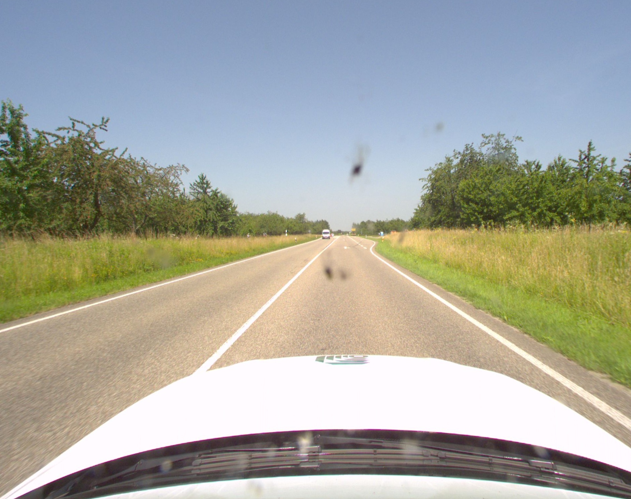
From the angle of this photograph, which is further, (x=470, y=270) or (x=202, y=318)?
(x=470, y=270)

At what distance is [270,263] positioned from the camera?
1706cm

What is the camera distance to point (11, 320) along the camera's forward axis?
6.42 meters

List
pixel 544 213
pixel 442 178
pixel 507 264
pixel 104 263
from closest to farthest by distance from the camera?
pixel 507 264, pixel 104 263, pixel 544 213, pixel 442 178

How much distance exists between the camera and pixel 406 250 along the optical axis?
81.0ft

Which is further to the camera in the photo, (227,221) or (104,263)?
(227,221)

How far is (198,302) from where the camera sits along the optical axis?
767 centimetres

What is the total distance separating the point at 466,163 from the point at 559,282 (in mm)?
35321

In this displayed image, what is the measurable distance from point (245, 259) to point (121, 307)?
13.3 meters

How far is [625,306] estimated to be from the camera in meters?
5.15

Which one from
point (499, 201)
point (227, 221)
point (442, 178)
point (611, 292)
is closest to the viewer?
point (611, 292)

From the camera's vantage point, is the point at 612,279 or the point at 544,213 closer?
the point at 612,279

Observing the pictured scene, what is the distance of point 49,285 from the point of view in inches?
388

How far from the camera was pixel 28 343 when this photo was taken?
5.04 m

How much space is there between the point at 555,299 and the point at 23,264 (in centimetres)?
1452

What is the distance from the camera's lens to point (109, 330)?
5679 millimetres

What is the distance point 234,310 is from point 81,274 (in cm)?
733

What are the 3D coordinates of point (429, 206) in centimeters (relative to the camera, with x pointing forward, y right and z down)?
(4214, 1539, -576)

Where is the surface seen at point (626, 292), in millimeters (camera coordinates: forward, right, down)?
(5291, 5404, 741)

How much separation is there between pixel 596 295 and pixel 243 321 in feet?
22.0

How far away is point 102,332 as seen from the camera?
5457mm

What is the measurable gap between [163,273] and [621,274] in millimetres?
13914

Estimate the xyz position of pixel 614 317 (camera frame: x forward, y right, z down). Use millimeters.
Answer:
(5083, 4947, 1101)
